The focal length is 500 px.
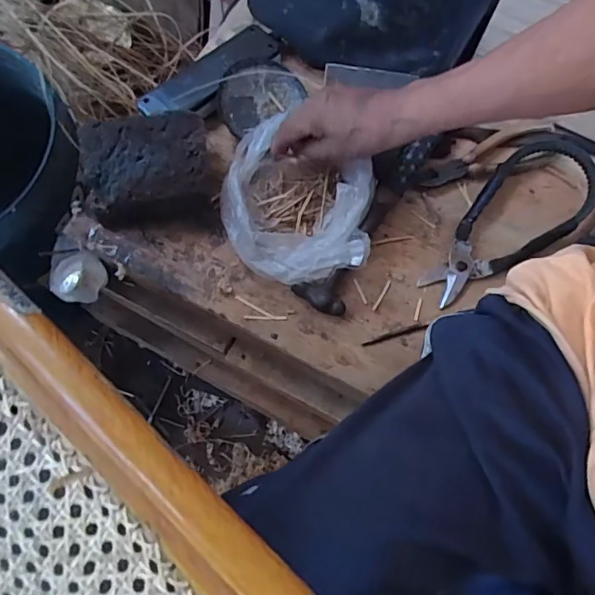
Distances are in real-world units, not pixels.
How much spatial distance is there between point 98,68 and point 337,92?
401 millimetres

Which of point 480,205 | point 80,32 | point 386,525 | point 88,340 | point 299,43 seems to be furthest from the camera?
point 88,340

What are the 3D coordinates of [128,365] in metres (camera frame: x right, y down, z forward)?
(-0.266, 0.106, 0.784)

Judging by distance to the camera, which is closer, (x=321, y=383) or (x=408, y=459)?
(x=408, y=459)

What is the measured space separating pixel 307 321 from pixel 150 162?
0.21 m

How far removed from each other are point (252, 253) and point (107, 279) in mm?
183

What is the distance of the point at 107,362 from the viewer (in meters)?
0.78

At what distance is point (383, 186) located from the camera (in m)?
0.50

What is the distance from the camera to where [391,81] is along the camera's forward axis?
0.54m

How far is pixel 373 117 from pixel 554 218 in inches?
9.46

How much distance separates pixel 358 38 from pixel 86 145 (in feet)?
0.99

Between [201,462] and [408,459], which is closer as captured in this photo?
[408,459]

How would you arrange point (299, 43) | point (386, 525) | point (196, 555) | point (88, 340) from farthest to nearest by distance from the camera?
point (88, 340) > point (299, 43) > point (386, 525) > point (196, 555)

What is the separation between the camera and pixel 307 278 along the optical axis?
1.471 feet

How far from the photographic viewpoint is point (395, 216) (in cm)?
51.9

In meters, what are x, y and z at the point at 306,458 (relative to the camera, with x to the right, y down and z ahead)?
(0.006, 0.101, 0.313)

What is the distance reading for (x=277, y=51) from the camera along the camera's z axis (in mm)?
558

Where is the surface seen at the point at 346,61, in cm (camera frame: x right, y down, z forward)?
(5.3, -25.4, 53.4)

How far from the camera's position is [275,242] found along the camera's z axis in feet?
1.54

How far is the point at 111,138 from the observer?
0.48 meters

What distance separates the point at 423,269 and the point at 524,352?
190 mm

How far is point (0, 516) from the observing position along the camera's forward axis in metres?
0.28

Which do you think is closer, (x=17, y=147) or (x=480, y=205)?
(x=480, y=205)
